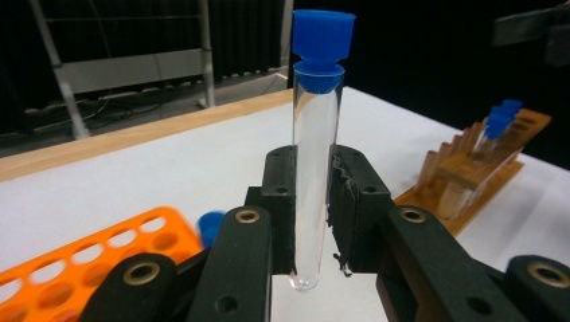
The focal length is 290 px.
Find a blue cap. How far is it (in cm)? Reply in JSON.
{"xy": [210, 220], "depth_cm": 13.7}
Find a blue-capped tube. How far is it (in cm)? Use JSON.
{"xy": [321, 27], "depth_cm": 6.1}
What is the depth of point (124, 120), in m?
1.760
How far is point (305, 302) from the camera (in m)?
0.232
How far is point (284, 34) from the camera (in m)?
2.626
